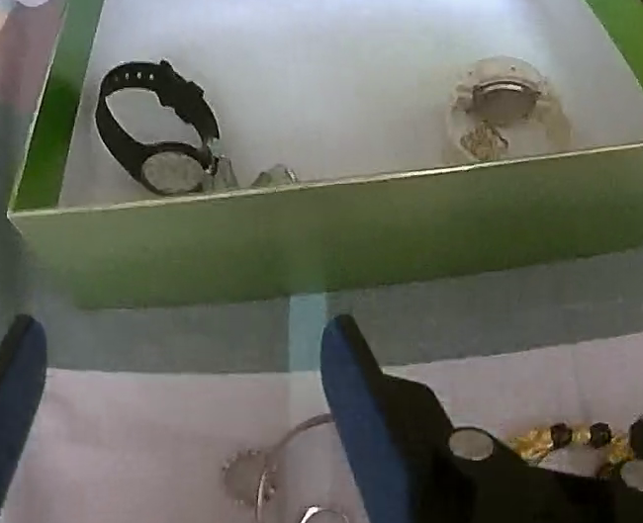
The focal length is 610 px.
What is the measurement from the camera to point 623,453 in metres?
0.197

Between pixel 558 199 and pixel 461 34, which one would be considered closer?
pixel 558 199

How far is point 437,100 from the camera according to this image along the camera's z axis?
298 millimetres

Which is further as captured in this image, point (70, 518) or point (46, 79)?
point (46, 79)

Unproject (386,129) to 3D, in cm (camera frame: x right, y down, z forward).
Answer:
(3.2, -6.3, 28.9)

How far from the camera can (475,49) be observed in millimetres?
316

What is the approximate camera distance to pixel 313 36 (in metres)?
0.328

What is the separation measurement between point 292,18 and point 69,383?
0.237 meters

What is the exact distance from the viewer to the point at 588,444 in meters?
0.206

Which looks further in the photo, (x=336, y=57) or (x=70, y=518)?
(x=336, y=57)

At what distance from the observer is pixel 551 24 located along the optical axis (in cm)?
32.5

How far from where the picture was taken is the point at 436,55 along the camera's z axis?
0.315m

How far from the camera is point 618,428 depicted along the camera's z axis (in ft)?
0.683

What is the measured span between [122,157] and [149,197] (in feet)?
0.073

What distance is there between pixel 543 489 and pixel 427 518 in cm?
1.9

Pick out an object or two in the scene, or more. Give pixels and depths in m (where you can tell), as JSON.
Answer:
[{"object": "green box", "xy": [338, 224], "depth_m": 0.204}, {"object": "watch", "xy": [156, 128]}, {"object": "pale bracelet", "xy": [502, 117]}]

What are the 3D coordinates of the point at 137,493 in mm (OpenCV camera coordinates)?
(-61, 86, 202)

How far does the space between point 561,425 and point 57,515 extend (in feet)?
0.606
